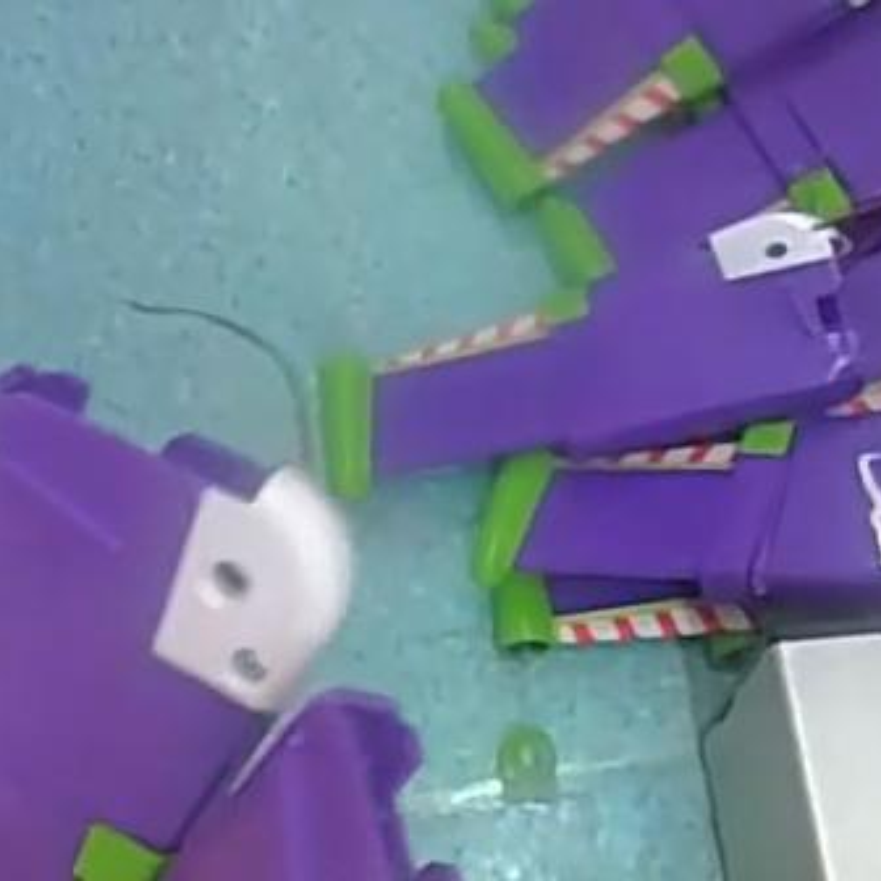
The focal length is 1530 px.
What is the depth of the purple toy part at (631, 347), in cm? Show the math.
Endpoints: (322, 444), (837, 296)
True span ≈ 12.0 cm
Span in the image = √((837 - 322)² + (444 - 296)²) = 536 px
Depth = focal length · true span / span in the image = 1530 · 12.0 / 536 = 34.3 cm
